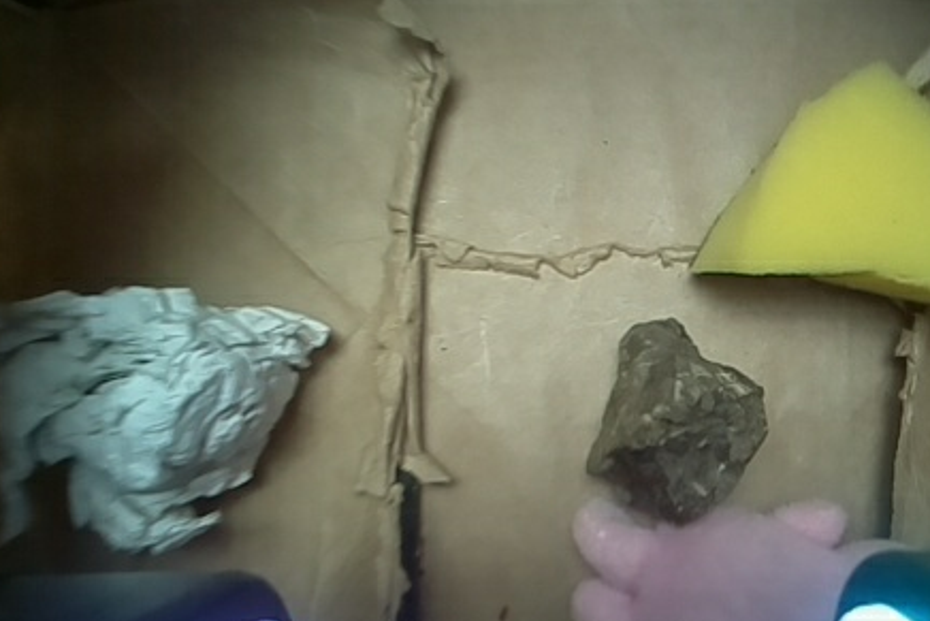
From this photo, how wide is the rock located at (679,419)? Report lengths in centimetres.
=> Roughly 3.0 centimetres
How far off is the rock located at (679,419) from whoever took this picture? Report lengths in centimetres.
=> Roughly 12.5 centimetres
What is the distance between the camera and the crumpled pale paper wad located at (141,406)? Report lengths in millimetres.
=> Roughly 113 millimetres
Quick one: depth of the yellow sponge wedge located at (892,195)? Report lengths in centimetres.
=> Roughly 12.3 centimetres
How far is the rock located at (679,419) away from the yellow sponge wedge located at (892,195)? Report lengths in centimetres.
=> Roughly 5.5 centimetres
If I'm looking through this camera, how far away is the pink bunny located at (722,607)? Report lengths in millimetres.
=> Roughly 125 millimetres
